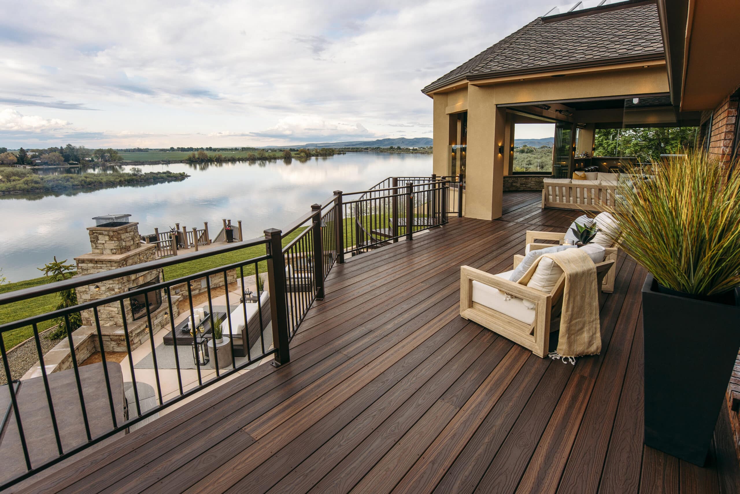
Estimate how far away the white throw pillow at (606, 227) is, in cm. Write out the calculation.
Edges: (605, 211), (605, 247)
Real size ≈ 40.1 cm
Size in pixels = 247 - 211 = 36 px
Focal length ≈ 340 px
Distance from the camera = focal length × real size / size in pixels = 340 × 40.1 / 36 = 378.7 cm
